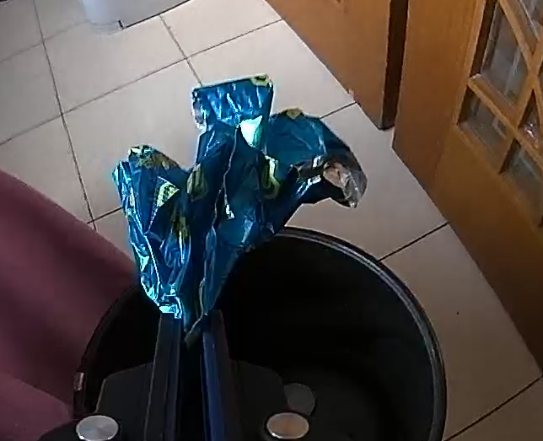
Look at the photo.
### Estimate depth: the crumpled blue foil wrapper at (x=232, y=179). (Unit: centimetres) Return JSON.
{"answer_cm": 12.5}

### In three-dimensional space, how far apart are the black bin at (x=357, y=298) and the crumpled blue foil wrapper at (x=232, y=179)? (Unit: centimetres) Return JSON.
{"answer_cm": 22.8}

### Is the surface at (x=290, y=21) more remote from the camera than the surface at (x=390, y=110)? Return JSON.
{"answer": true}

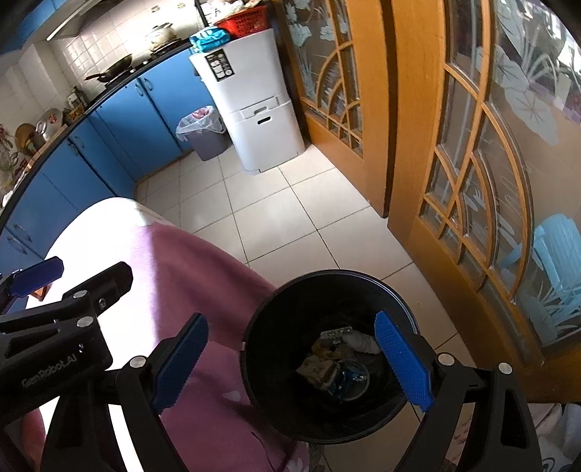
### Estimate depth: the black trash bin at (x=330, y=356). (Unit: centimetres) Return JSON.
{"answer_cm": 39.9}

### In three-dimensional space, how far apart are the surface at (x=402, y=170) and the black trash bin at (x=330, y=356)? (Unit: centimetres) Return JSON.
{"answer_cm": 50.1}

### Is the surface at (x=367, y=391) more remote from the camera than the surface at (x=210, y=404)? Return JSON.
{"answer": true}

